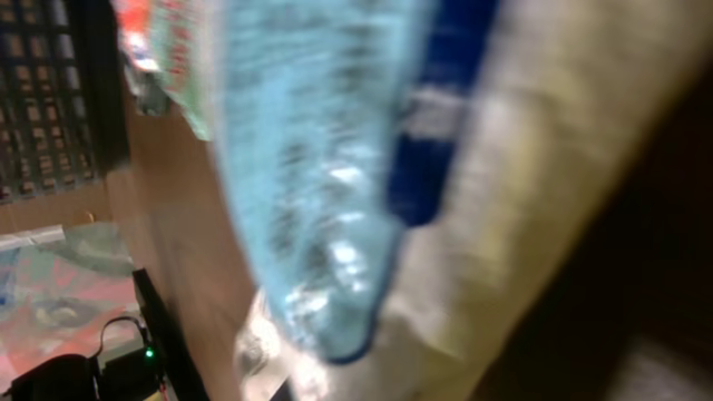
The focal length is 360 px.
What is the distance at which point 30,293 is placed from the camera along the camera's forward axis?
0.87 metres

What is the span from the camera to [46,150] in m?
0.45

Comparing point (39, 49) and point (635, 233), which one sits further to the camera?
point (39, 49)

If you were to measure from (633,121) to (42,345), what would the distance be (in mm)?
1274

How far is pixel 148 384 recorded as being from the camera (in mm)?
476

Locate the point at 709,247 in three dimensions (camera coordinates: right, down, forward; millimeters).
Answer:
(64, 9, 65)

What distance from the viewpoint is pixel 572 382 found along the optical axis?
0.291 feet

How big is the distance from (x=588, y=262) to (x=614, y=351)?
0.02 m

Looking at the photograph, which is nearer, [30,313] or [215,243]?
[215,243]

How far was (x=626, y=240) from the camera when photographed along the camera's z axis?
0.243 feet

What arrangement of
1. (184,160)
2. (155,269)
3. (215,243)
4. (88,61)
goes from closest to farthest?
(215,243) < (184,160) < (88,61) < (155,269)

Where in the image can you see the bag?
(323,167)

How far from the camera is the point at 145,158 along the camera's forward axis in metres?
0.43

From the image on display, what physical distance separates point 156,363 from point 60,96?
364 millimetres

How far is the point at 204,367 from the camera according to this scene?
0.41 m

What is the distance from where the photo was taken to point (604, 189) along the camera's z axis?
7.5 cm

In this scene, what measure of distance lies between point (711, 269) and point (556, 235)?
0.03m

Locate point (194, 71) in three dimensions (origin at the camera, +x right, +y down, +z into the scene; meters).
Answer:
(-0.070, -0.056, 0.158)
